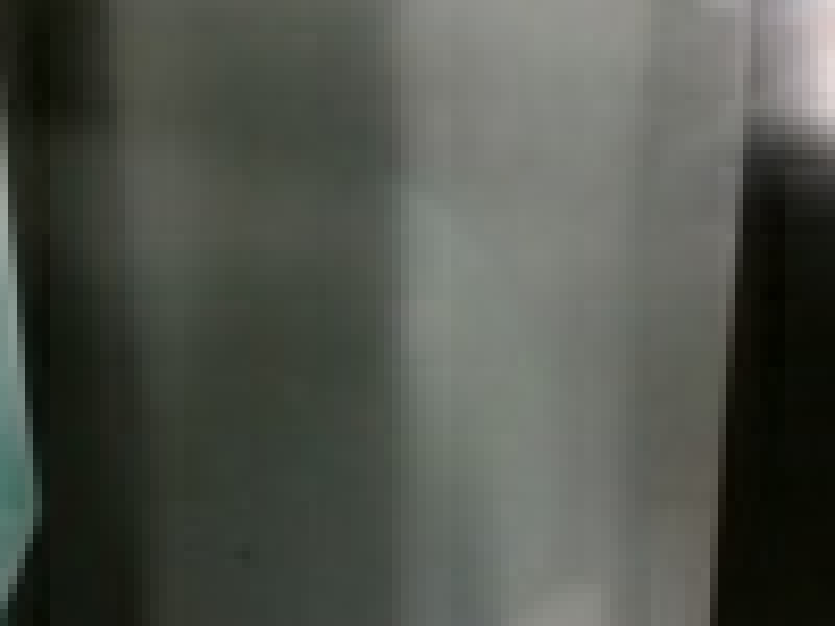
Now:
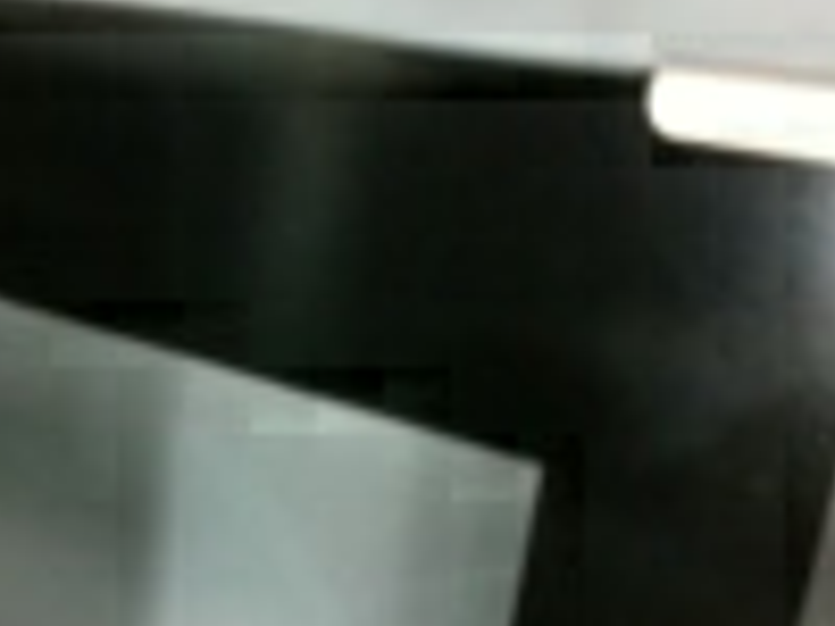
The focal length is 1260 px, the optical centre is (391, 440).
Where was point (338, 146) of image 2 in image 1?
out of view
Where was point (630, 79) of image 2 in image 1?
out of view
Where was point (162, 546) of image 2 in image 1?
[389, 168]
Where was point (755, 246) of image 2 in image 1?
out of view
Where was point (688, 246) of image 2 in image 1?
out of view
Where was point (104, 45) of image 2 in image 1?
out of view
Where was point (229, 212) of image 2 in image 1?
out of view
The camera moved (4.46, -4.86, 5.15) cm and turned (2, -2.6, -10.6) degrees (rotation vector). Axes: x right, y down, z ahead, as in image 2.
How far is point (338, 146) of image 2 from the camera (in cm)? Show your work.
Match in image 1: out of view, so can't triangulate
Depth ≈ 8.5 cm
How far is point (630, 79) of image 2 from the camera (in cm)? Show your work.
Match in image 1: out of view, so can't triangulate
Depth ≈ 7.4 cm
